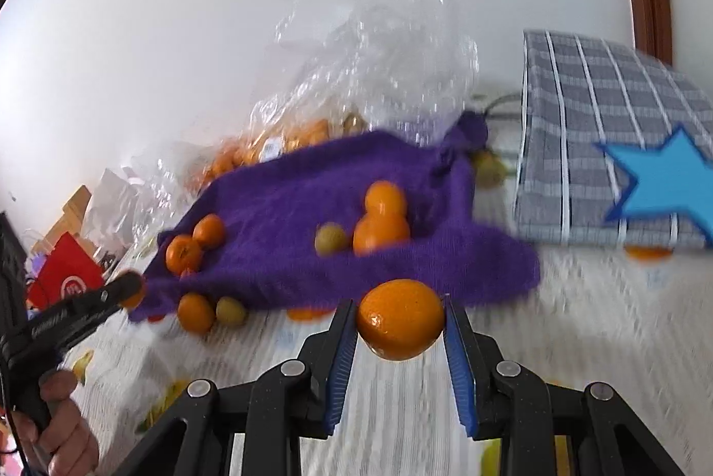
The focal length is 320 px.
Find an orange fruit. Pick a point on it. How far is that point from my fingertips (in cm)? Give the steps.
Where the fingertips would meet: at (402, 315), depth ~ 12.9 cm
Orange fruit: at (401, 318), depth ~ 10.6 cm
Ahead = object depth - fingertip depth = 10.6 - 12.9 = -2.3 cm
Right of the fingertips ~ -0.1 cm
Down from the fingertips ~ -0.6 cm
Distance = sqrt(ahead**2 + right**2 + down**2) = sqrt((-2.3)**2 + (-0.1)**2 + (-0.6)**2) = 2.4 cm
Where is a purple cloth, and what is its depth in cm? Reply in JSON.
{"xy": [273, 205], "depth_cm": 34.6}
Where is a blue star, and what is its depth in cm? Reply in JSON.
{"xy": [668, 184], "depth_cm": 17.2}
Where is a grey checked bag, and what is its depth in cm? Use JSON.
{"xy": [588, 91], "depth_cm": 26.8}
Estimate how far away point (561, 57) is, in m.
0.30
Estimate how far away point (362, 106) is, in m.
0.36
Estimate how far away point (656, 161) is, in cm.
19.2
